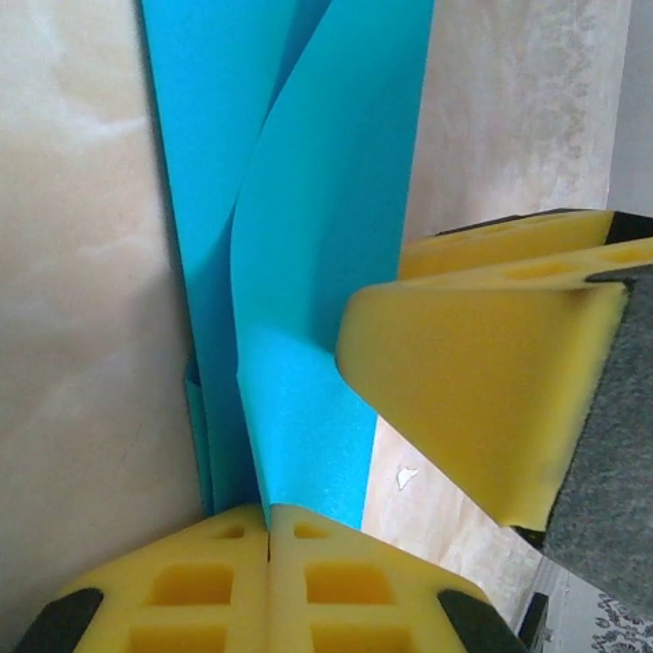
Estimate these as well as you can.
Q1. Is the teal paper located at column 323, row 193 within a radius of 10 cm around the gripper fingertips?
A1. yes

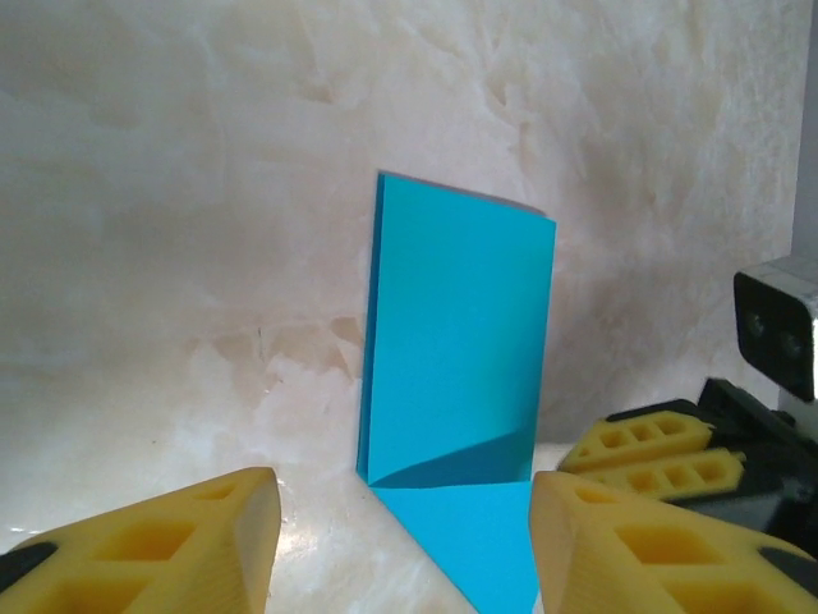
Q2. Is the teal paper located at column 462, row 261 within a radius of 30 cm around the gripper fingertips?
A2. yes

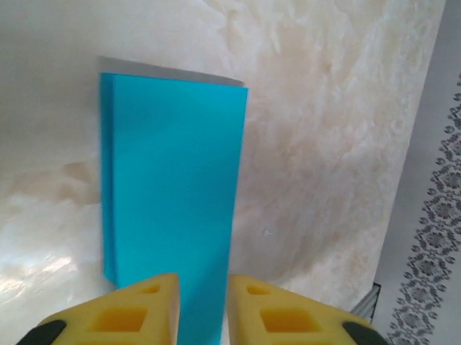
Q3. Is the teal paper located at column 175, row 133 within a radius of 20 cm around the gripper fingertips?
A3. yes

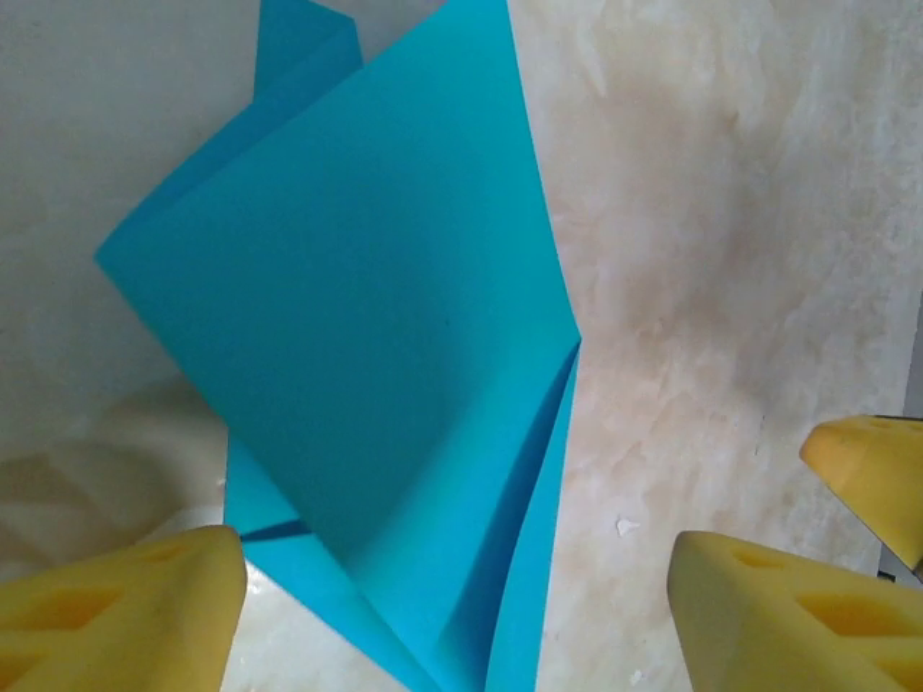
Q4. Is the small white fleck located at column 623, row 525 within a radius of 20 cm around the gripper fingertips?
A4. yes

